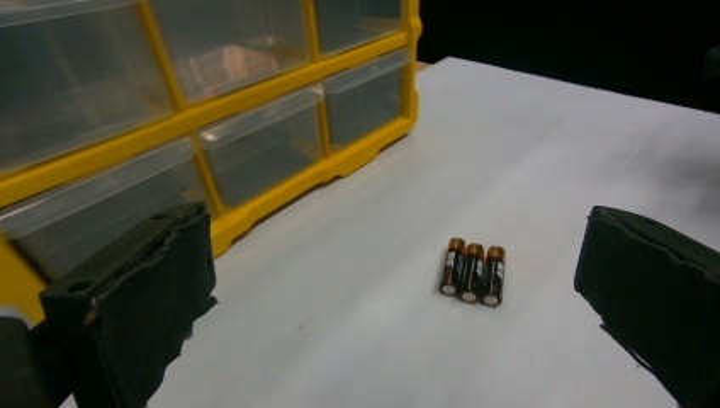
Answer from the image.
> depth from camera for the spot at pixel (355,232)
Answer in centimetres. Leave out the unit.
32.6
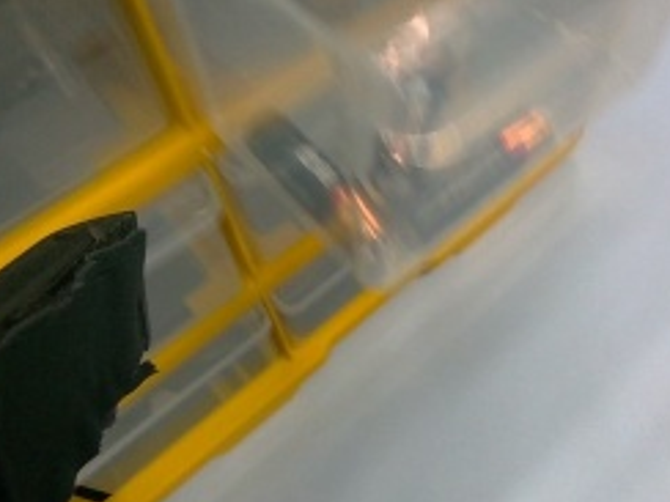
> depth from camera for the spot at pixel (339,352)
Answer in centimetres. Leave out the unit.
36.8
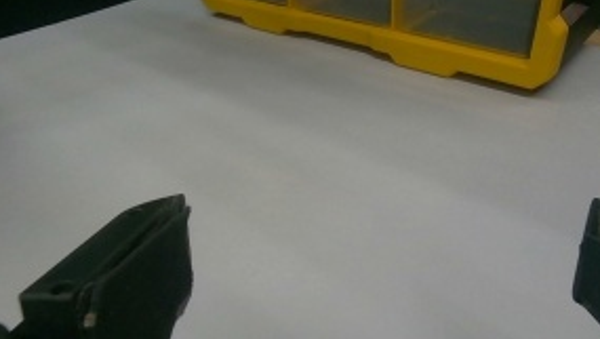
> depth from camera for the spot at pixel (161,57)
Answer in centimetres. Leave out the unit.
46.2
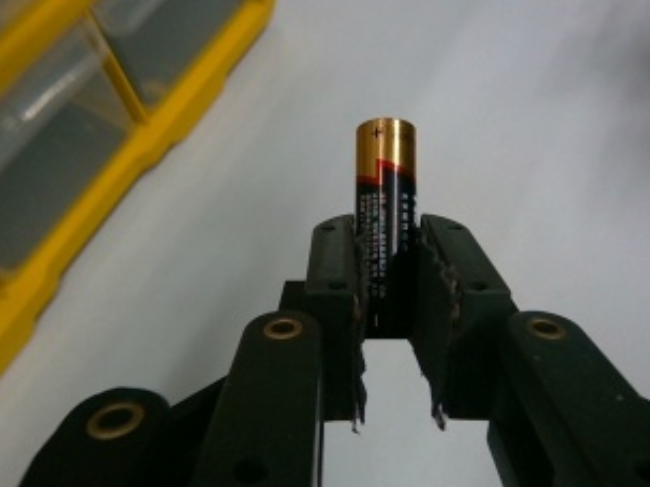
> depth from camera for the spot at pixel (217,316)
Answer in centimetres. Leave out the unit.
26.4
